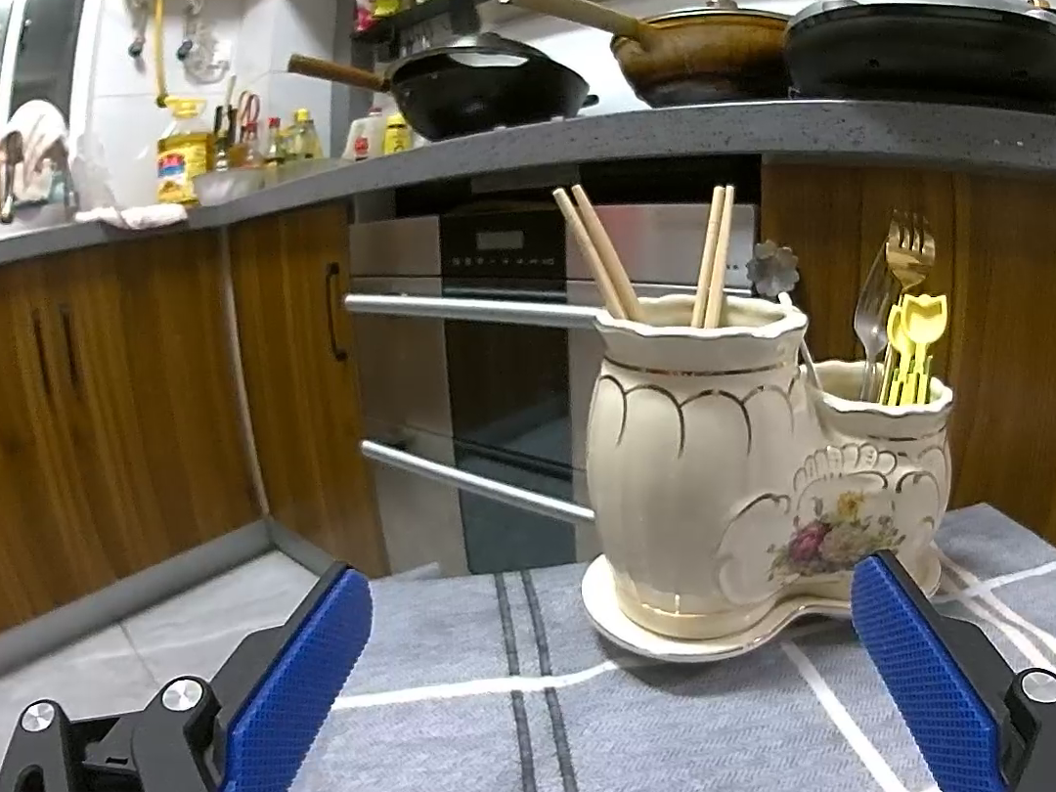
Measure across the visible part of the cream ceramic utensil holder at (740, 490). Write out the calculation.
Real span ≈ 13.6 cm
Edge pixels: (766, 615), (770, 302)
Span in pixels = √((770 − 766)² + (615 − 302)²) = 313 px
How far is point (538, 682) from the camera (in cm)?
23.9
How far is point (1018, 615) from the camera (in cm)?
25.5
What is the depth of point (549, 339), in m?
0.643
